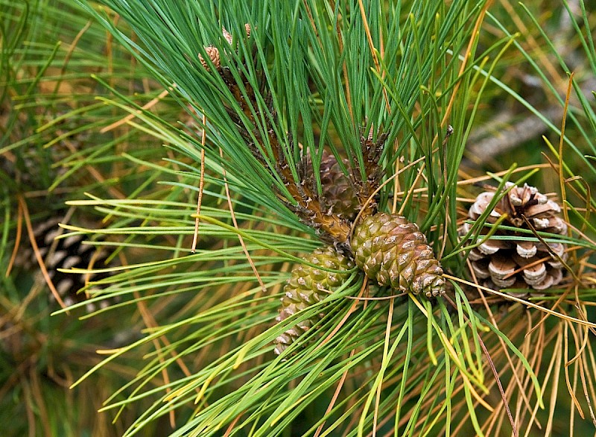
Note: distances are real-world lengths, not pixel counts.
Can you estimate how far the spot at x=375, y=130 is from the spot at x=425, y=258?
Answer: 0.066 meters
How far is the mature woody pine cone near x=518, y=251 away from the pine cone near x=310, y=290?
Answer: 0.109 meters
Would you say the pine cone near x=310, y=290 lies more than 0.2 meters from where the camera is? Yes or no?
Answer: yes
Tell me how far into the scene the mature woody pine cone near x=518, y=251 sits, measured from the camera.
Answer: 0.455 meters
In this image, is the spot at x=302, y=364 over 0.18 meters away from the camera? Yes or no?
Answer: yes
Quick one: depth of the spot at x=375, y=130?
Answer: 0.431 meters
In the actual world, the spot at x=398, y=250 is how far from the spot at x=302, y=364?
Answer: 0.071 meters
What's the z-distance of the spot at x=398, y=250 from the camera?
Answer: 0.427 meters
